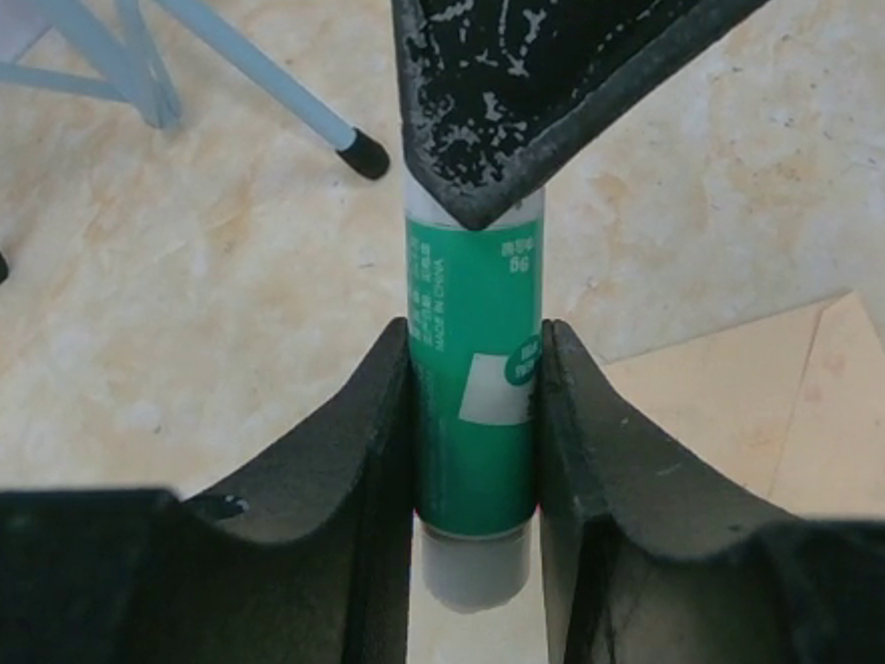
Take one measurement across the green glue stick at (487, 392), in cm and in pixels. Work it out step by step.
Real size ≈ 1.6 cm
Edge pixels: (420, 392), (532, 392)
Size in the image = 532 - 420 = 112 px
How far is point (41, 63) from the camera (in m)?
0.600
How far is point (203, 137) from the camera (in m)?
0.514
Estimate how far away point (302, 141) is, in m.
0.488
